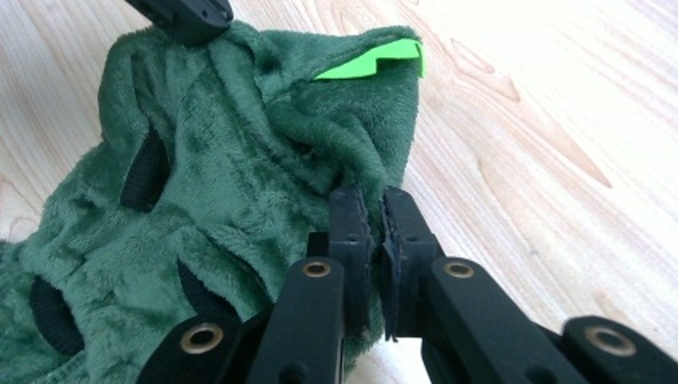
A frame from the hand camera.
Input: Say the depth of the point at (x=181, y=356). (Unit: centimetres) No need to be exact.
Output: 5 centimeters
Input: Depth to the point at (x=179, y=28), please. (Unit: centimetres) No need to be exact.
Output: 14 centimeters
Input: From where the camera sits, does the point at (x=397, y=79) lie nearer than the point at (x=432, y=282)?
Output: no
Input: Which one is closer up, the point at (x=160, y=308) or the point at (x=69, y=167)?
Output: the point at (x=160, y=308)
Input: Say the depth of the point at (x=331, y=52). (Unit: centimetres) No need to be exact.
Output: 13 centimeters
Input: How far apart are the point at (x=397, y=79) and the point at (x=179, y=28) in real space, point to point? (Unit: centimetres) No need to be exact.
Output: 9 centimeters
